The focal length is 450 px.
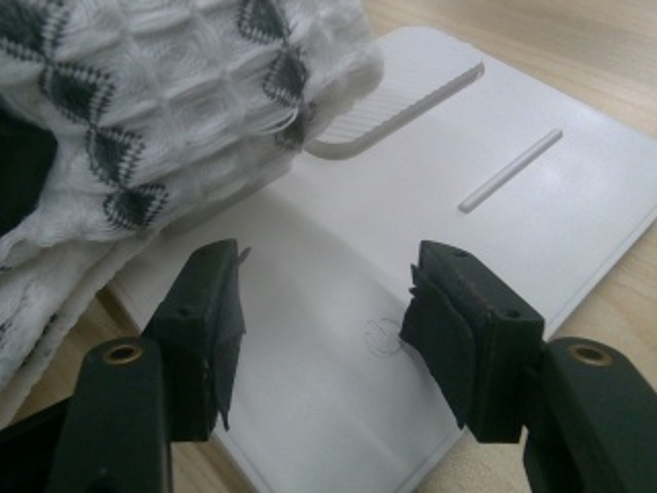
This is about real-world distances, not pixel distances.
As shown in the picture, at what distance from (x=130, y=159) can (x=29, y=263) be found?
0.03m

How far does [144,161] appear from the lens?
8.6cm

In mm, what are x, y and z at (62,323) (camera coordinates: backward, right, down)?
(-101, -64, 19)

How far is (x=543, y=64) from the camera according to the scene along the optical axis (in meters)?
0.22

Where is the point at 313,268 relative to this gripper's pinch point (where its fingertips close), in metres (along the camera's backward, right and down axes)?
(-0.008, -0.002, -0.001)

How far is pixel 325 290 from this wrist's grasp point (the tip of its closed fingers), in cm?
0.7

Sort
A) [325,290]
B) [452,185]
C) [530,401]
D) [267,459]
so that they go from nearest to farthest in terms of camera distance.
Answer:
[530,401] → [267,459] → [325,290] → [452,185]

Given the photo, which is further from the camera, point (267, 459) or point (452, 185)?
point (452, 185)

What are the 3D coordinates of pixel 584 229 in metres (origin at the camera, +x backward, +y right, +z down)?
(-0.137, 0.074, -0.005)

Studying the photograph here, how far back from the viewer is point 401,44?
183mm

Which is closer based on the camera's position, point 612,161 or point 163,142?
point 163,142

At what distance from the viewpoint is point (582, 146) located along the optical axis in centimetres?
15.8

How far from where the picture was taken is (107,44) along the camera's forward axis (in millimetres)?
76

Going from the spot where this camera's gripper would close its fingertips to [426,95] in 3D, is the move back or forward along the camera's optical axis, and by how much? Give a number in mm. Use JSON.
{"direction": "forward", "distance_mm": 49}

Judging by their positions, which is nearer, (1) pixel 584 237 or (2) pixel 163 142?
(2) pixel 163 142

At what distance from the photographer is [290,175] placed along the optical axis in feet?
0.46

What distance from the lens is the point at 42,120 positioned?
7.9 cm

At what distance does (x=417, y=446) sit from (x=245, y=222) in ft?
0.24

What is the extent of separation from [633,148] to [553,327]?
0.271ft

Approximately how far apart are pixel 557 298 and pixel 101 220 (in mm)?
113

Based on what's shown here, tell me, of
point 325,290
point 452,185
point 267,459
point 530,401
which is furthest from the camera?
point 452,185

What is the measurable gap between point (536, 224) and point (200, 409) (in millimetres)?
111

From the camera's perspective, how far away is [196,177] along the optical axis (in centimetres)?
9.5

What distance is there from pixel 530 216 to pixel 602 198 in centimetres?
2.6

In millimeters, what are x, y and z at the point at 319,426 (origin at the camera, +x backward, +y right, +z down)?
(-97, -2, 39)

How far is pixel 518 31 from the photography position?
0.24 m

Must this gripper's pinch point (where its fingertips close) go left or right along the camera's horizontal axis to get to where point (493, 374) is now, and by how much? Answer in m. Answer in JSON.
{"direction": "right", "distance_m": 0.026}
